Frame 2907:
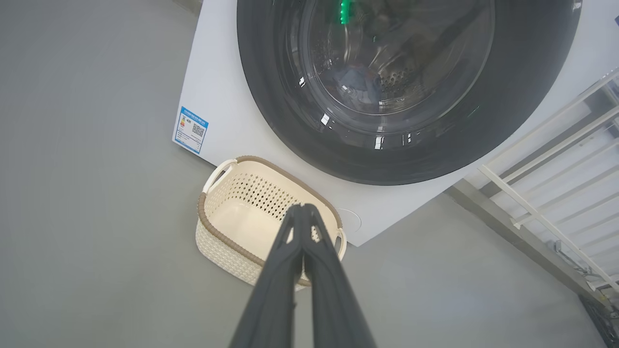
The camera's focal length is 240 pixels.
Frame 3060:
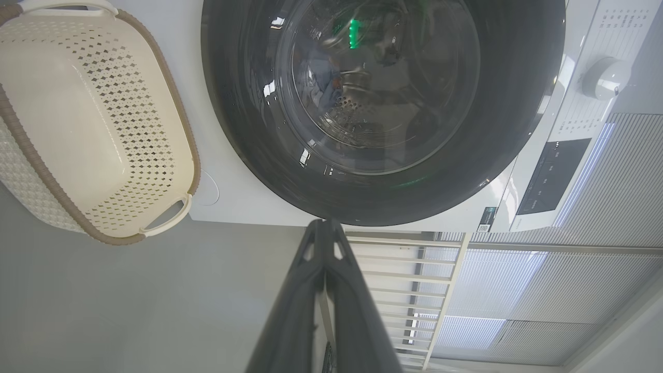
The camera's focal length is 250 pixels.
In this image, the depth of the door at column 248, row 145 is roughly forty centimetres.
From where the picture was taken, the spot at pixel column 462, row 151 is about thirty-eight centimetres away.
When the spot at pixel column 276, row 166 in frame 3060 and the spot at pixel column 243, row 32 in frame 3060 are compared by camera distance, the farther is the spot at pixel column 276, row 166 in frame 3060.
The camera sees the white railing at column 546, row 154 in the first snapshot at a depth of one hundred twenty-three centimetres.
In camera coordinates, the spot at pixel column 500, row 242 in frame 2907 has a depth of one hundred thirty-five centimetres.
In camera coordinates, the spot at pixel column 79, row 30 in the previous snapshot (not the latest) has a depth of sixty-three centimetres.
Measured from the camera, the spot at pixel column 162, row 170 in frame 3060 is forty-five centimetres away.
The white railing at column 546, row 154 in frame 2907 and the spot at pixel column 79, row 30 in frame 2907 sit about two hundred six centimetres from each other.
